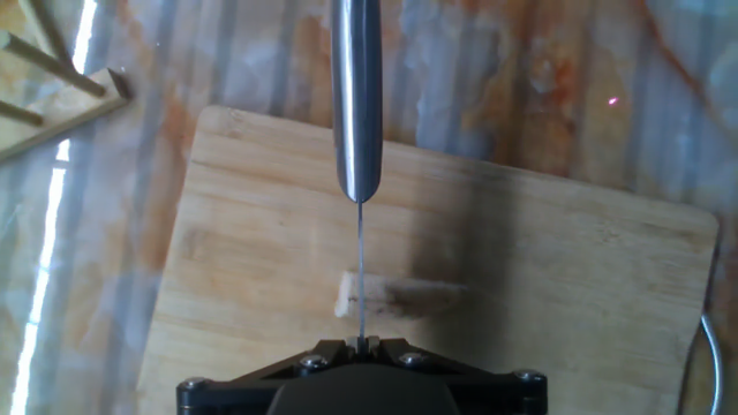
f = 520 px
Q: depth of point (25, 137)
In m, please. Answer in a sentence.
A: Point (25, 137) sits 0.331 meters from the camera.
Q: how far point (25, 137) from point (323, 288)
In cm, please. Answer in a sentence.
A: The distance separating point (25, 137) and point (323, 288) is roughly 21.1 centimeters.
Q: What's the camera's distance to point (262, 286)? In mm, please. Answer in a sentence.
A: Point (262, 286) appears at a camera distance of 324 millimeters.
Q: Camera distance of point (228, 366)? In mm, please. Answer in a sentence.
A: The estimated depth of point (228, 366) from the camera is 321 millimeters.
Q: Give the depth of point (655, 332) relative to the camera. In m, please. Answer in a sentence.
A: Point (655, 332) has a depth from the camera of 0.328 meters.
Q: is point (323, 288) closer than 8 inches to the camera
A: Nope
